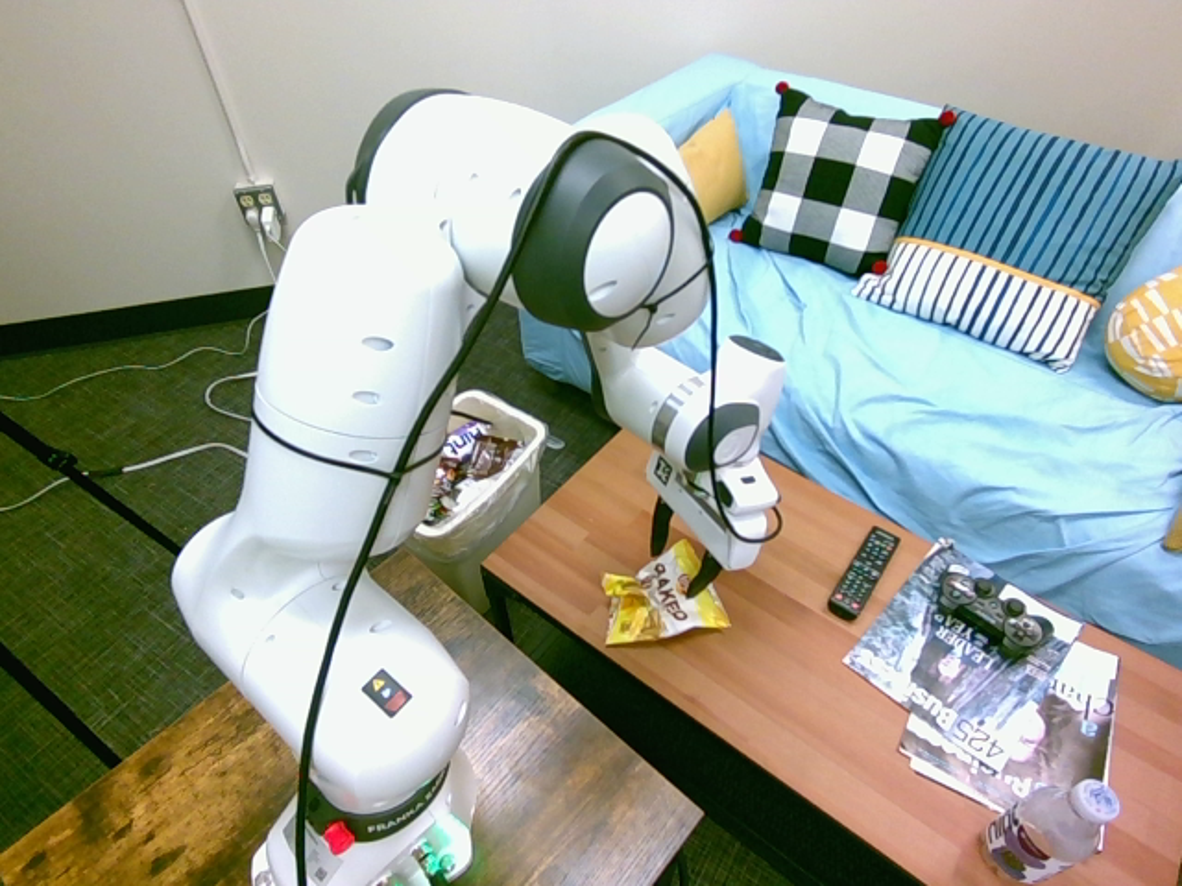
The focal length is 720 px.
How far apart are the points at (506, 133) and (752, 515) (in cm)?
56.0
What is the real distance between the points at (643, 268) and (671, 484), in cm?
57.9
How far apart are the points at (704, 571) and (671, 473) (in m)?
0.132
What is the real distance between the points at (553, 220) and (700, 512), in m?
0.584
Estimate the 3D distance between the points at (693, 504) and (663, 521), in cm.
8.3
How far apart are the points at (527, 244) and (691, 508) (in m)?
0.586
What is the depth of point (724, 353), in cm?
78.4
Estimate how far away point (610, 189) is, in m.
0.362
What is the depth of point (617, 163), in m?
0.370
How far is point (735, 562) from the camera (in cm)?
84.4
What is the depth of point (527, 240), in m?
0.374
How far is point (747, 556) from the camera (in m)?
0.848
